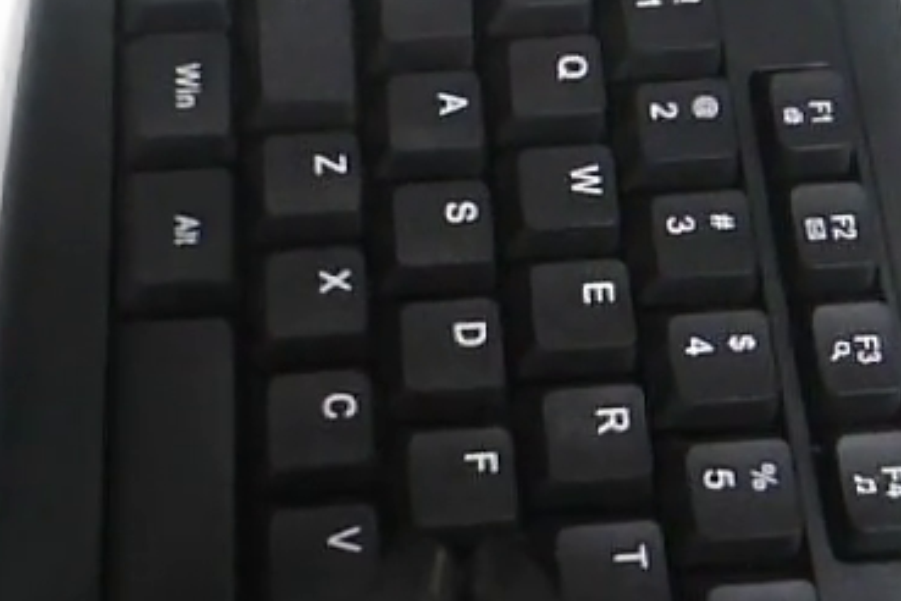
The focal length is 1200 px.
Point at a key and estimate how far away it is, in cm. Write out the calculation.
Location: (303, 20)
Edges: (253, 16), (350, 13)
Size in the image = sqrt((350 - 253)^2 + (16 - 13)^2) = 97 px
Real size: about 1.5 cm
Distance = focal length * real size / size in the image = 1200 * 1.5 / 97 = 18.6 cm
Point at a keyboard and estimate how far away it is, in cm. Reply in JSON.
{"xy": [450, 203], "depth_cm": 17.6}
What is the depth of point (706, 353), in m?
0.17
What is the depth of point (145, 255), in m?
0.17
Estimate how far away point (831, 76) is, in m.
0.18
